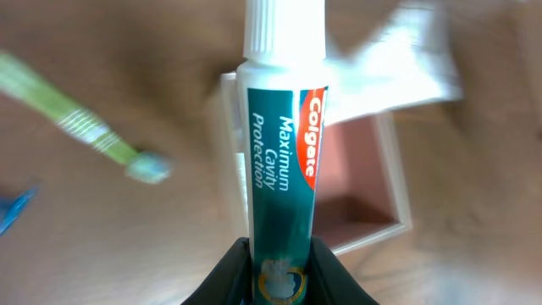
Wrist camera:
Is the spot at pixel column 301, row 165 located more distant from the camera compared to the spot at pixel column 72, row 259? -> No.
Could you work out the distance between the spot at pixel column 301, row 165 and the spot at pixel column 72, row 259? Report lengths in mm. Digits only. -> 293
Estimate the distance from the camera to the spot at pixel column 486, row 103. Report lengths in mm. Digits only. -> 629
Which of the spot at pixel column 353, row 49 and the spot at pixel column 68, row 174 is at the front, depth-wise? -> spot at pixel column 68, row 174
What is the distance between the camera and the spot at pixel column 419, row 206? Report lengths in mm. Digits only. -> 476
